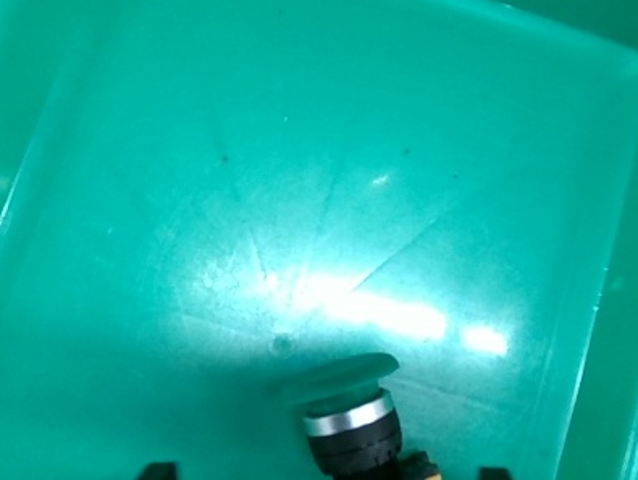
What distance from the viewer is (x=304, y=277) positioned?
0.22 meters

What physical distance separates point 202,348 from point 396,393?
0.228ft

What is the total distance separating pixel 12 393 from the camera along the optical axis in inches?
8.55

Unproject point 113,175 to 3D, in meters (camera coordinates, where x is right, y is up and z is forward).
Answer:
(-0.072, 0.023, 0.230)

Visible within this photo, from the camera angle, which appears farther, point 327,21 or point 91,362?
point 327,21

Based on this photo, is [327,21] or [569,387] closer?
[569,387]

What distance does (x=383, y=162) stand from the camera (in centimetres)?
23.1

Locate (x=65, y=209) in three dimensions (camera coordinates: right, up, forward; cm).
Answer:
(-8.8, 1.1, 22.8)

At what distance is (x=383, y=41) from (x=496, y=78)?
0.149 feet

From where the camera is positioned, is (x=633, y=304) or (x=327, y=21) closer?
(x=633, y=304)

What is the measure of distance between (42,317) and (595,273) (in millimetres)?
197

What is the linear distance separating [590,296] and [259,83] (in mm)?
146

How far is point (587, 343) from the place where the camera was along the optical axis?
0.22 metres

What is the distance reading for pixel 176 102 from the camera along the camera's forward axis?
23.4 cm

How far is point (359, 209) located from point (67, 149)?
4.18 inches

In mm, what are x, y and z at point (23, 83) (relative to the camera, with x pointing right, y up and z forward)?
(-100, 53, 224)

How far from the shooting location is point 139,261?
22.5 centimetres

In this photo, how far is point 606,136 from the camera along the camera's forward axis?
0.765ft

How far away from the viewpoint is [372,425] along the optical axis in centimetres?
18.5

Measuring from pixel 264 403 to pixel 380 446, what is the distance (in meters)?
0.05

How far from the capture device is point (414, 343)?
0.722 feet
